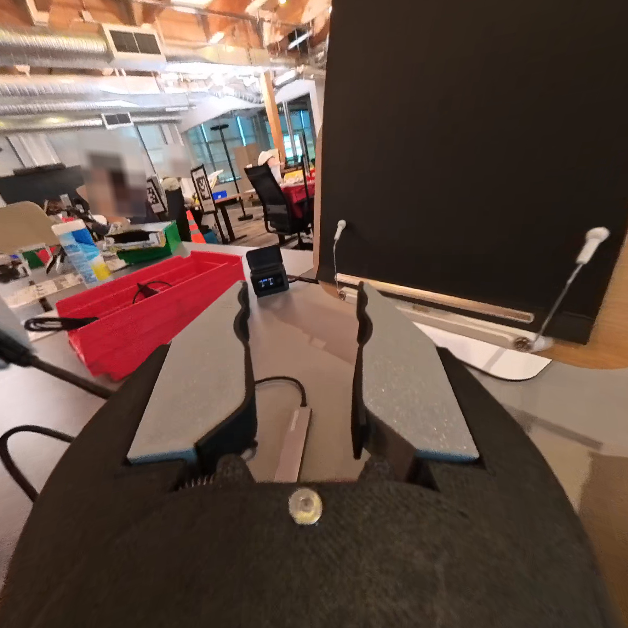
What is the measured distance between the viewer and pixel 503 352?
13.29 inches

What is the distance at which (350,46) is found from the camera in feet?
1.016

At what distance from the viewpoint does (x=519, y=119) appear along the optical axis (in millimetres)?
223

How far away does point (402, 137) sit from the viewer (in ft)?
0.943

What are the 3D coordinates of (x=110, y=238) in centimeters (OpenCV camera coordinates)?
(-74.3, -27.4, 100.2)

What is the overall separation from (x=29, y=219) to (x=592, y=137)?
2.093m

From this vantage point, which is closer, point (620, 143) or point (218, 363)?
point (218, 363)

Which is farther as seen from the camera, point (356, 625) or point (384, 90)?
point (384, 90)

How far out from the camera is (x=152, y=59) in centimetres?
378.4

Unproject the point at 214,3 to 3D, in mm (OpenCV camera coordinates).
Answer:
(-1587, -4882, 4354)

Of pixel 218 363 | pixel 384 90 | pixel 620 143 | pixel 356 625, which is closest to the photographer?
pixel 356 625

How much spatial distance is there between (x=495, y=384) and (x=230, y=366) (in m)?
0.311

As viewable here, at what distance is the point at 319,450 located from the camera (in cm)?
27.2

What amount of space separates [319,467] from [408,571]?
0.236 m

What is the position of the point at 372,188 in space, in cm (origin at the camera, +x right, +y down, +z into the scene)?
(6.4, -14.1, 32.1)

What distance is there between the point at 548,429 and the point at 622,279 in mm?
134

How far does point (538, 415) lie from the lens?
267mm

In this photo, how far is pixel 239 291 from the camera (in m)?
0.121

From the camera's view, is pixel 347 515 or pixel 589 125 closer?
pixel 347 515

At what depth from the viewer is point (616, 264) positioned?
202 millimetres

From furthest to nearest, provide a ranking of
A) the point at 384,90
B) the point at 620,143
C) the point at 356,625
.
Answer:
the point at 384,90, the point at 620,143, the point at 356,625

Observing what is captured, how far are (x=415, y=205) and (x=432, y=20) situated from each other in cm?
15.3

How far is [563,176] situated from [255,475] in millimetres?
343
